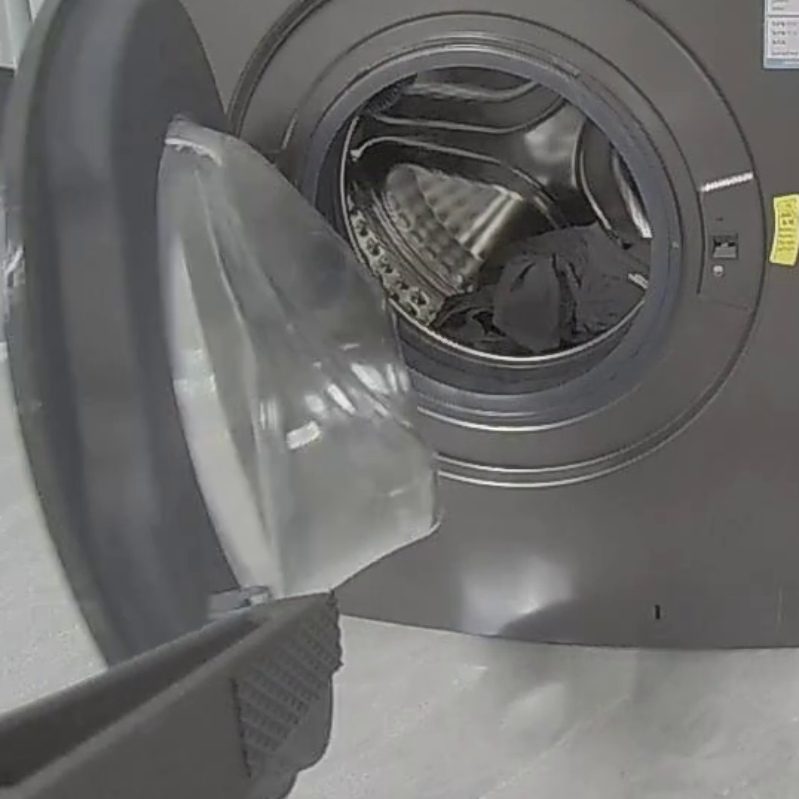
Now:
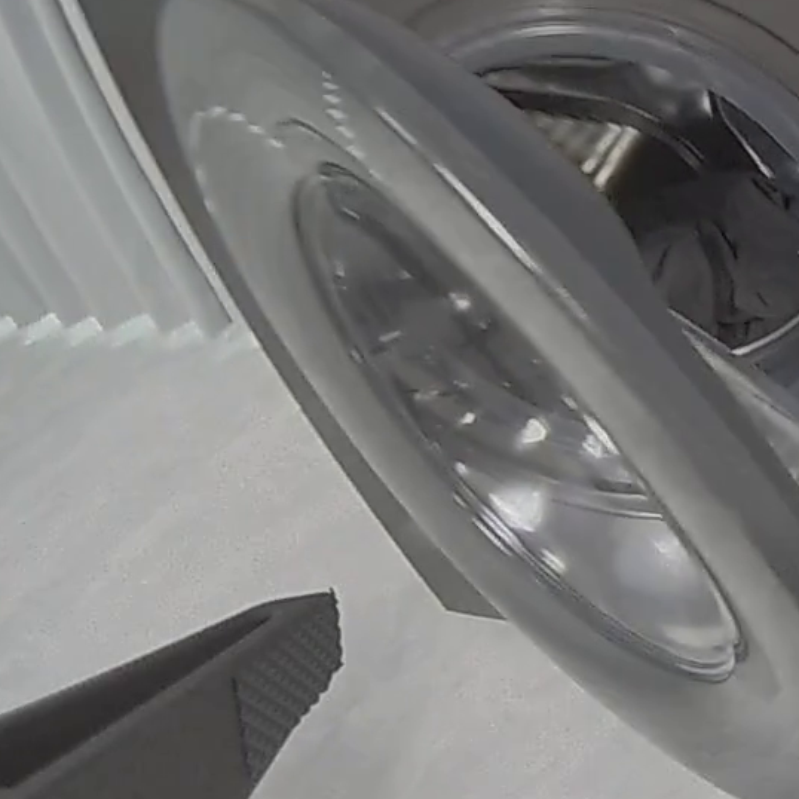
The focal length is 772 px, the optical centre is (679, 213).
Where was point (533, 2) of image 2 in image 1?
[465, 29]
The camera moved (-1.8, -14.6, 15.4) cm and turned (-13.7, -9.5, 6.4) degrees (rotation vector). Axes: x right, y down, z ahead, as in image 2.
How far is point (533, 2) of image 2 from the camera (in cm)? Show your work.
In image 1: (465, 29)
Lens distortion: small
Without the rotation = (465, 29) rotated by (13.7, 9.5, -6.4) degrees = (555, -151)
Shift in y = -151 - 2 = -153 px
Pixels from centre = -151 - 213 = -364 px
Depth = (focal length × move down - pixels from centre × move ahead) / shift = (772 × (-14.6) - (-364) × 15.4) / (-153) = (-11271.2 - (-5605.6)) / (-153) = -5665.6 / (-153) = 37.0 cm
